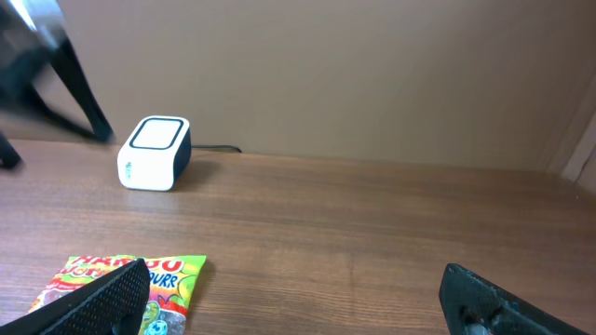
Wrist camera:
For the fingertips to be even with the small white box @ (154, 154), the arm must advance 36.0 cm.
The side of the gripper that the small white box is on is the left.
